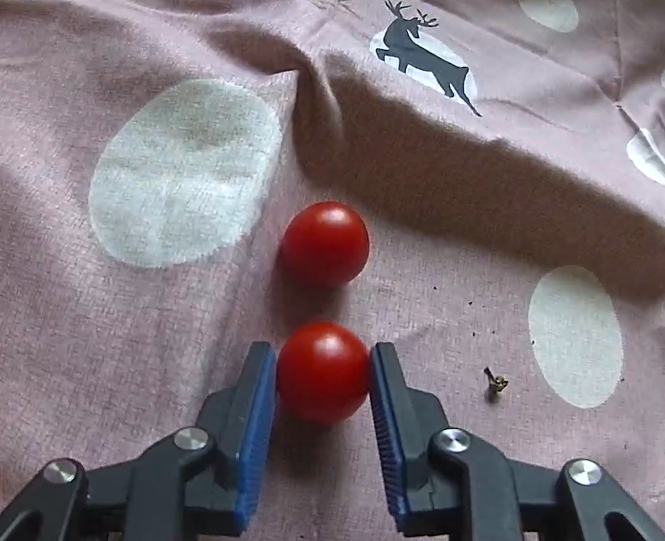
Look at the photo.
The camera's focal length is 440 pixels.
Seen from the camera, the spot at pixel (x=438, y=432) lies at a depth of 83 millimeters.
The distance between the lens and the spot at pixel (x=142, y=294) is 107 millimeters.
In this image, the depth of the spot at pixel (x=11, y=459) is roughly 86 millimeters.
Of the spot at pixel (x=453, y=192) and the spot at pixel (x=8, y=419), the more distant from the viewpoint is the spot at pixel (x=453, y=192).
From where the picture was taken, the spot at pixel (x=175, y=124) is about 134 millimeters away.
The spot at pixel (x=11, y=459) and the spot at pixel (x=8, y=419) are 12 millimeters apart.
